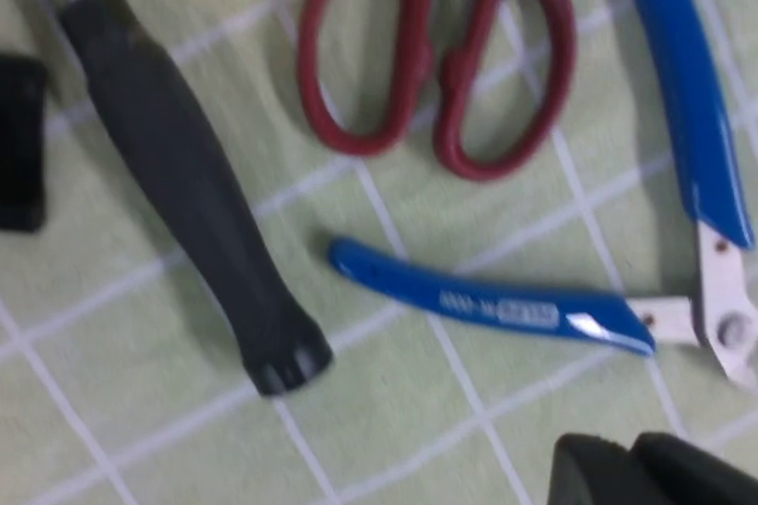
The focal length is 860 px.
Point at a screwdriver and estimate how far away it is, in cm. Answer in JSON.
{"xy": [185, 190], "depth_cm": 19.5}
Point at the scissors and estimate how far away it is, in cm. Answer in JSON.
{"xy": [412, 64], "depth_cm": 20.7}
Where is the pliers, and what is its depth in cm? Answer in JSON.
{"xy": [532, 309], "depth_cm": 22.5}
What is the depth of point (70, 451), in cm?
22.8
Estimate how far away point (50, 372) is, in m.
0.22
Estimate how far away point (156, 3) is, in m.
0.20
